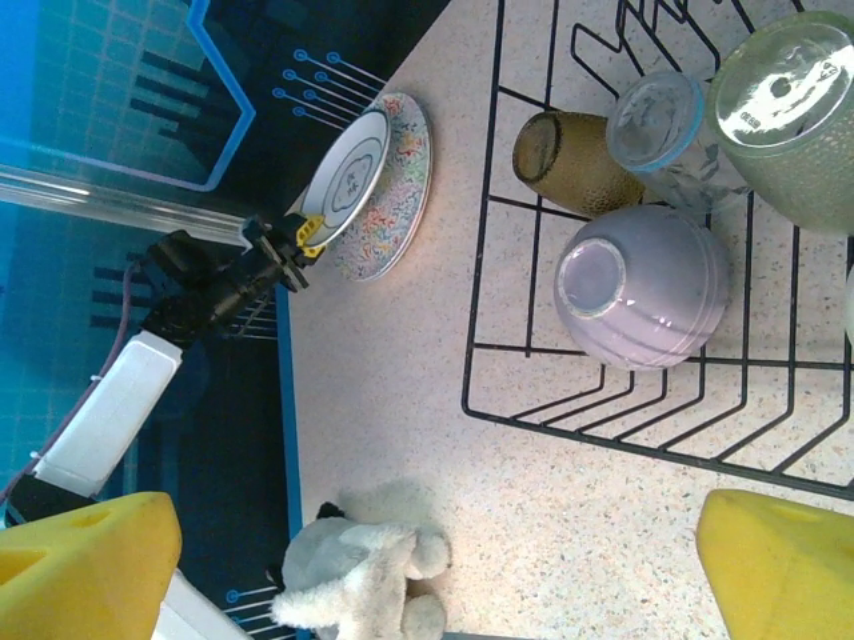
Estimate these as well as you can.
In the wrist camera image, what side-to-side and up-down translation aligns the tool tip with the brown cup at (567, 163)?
9.0 centimeters right and 1.5 centimeters up.
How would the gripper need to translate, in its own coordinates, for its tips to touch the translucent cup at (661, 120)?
12.8 centimeters right, 4.7 centimeters up and 24.5 centimeters forward.
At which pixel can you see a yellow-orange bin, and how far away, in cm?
Yellow-orange bin not visible.
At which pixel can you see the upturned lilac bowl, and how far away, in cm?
(641, 287), 31.0 centimeters
